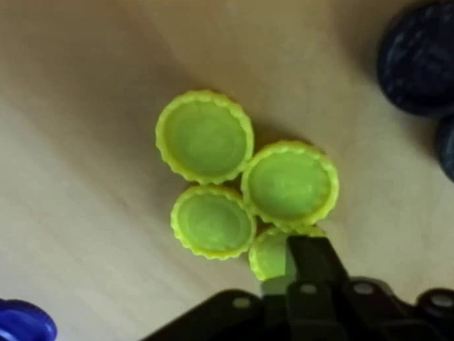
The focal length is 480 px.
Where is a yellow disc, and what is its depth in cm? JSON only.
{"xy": [211, 219], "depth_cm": 16.8}
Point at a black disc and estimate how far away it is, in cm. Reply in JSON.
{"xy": [441, 48], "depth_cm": 12.5}
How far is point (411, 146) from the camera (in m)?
0.148
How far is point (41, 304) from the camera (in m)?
0.227
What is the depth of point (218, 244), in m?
0.173
